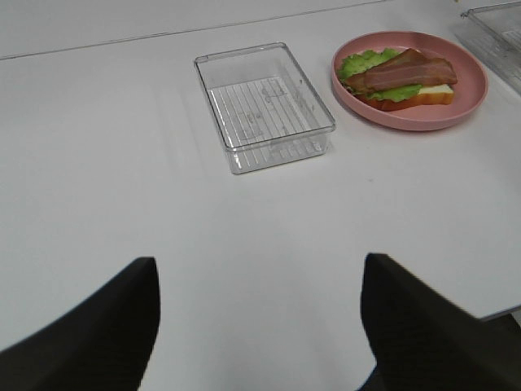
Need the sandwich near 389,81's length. Based on the photo, the length of the sandwich near 389,81 is estimated at 6.2 in.
